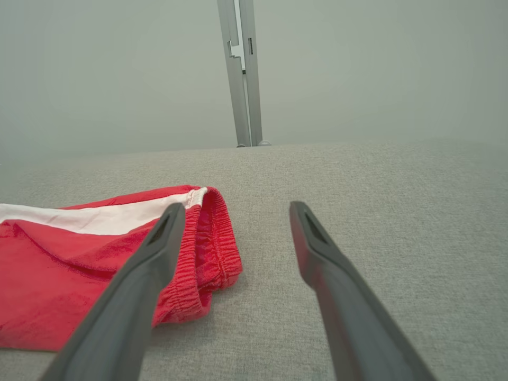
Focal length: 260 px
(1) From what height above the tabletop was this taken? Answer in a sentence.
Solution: The lens's height over the tabletop is 18.9 cm.
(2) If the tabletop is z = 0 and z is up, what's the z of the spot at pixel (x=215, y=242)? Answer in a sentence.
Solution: Measured up from the tabletop, the spot at pixel (x=215, y=242) is at 3.9 cm.
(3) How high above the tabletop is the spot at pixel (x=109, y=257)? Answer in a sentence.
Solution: Relative to the tabletop, the height of the spot at pixel (x=109, y=257) is 2.7 cm.
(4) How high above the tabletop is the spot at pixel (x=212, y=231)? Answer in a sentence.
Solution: Measured up from the tabletop, the spot at pixel (x=212, y=231) is at 4.1 cm.
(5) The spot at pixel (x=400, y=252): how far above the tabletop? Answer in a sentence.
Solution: Relative to the tabletop, the height of the spot at pixel (x=400, y=252) is 0.0 cm.
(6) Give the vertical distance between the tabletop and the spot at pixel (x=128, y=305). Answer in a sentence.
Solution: Relative to the tabletop, the height of the spot at pixel (x=128, y=305) is 13.1 cm.
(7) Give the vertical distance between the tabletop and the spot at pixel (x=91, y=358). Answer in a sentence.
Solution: The spot at pixel (x=91, y=358) is 13.4 cm above the tabletop.
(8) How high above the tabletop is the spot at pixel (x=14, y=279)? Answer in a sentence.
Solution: Relative to the tabletop, the height of the spot at pixel (x=14, y=279) is 2.1 cm.
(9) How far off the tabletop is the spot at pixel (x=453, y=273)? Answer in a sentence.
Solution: Measured up from the tabletop, the spot at pixel (x=453, y=273) is at 0.0 cm.
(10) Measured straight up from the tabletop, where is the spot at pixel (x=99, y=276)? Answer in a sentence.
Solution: The spot at pixel (x=99, y=276) is 1.5 cm above the tabletop.
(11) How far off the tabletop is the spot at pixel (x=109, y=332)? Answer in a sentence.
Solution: Relative to the tabletop, the height of the spot at pixel (x=109, y=332) is 13.3 cm.
